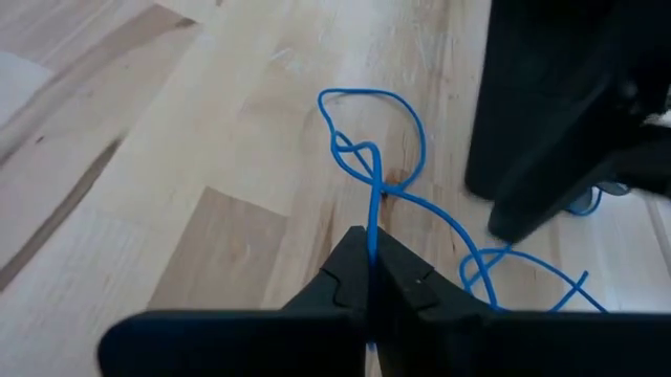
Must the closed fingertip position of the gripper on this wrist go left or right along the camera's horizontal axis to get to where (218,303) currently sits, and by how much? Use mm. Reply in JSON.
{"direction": "left", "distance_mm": 60}

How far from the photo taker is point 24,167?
0.14 m

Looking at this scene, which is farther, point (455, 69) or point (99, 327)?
point (455, 69)

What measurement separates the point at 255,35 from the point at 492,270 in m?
0.21

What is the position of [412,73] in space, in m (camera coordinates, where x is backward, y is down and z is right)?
(-0.262, -0.087, 0.061)

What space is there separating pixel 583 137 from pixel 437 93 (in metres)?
0.14

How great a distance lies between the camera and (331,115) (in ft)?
0.70

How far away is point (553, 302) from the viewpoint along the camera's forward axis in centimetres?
20.9

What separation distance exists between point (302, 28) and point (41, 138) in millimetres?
169

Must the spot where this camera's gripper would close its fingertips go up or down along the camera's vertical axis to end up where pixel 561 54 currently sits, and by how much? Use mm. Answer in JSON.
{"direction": "up", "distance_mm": 60}

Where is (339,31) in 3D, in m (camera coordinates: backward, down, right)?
(-0.253, -0.116, 0.004)

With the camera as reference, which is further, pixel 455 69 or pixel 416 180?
pixel 455 69

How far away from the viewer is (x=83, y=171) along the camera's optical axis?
149 millimetres

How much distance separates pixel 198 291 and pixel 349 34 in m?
0.21

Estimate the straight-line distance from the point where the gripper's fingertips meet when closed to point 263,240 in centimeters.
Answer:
7.2

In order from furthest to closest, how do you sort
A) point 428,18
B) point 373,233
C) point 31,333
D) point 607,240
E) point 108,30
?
point 428,18, point 607,240, point 108,30, point 31,333, point 373,233

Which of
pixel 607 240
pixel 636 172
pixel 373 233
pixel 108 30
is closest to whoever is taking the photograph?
pixel 373 233

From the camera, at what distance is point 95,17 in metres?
0.19

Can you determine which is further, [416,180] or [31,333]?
[416,180]

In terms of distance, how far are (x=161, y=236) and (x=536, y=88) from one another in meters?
0.16

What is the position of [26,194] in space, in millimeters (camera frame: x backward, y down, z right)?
(-138, 4, -127)

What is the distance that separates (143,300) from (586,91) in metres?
0.17

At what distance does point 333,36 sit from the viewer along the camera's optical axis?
0.25 m

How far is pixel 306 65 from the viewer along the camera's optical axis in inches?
8.92

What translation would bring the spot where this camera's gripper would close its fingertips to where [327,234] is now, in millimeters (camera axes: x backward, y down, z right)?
(-68, 7, -14)

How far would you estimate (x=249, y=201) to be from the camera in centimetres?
17.0

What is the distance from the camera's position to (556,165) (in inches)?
5.25
